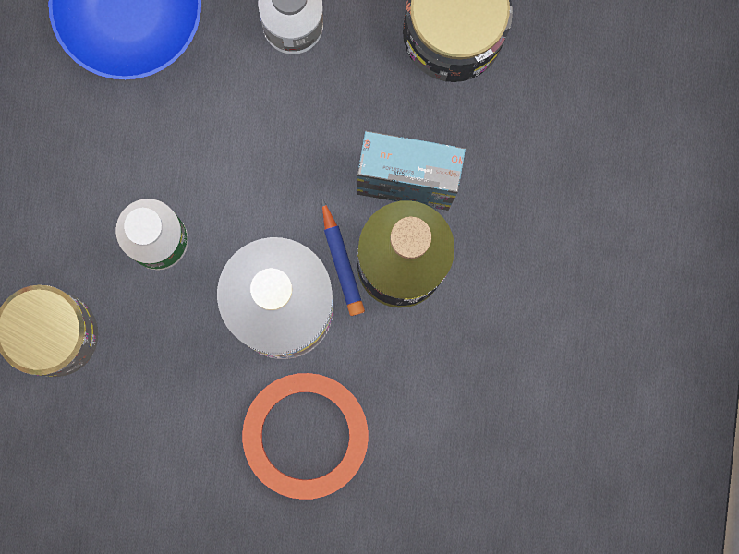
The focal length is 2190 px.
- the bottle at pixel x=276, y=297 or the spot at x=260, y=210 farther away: the spot at x=260, y=210
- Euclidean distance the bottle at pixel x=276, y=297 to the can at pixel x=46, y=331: 0.28 m
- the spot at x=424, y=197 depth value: 1.83 m
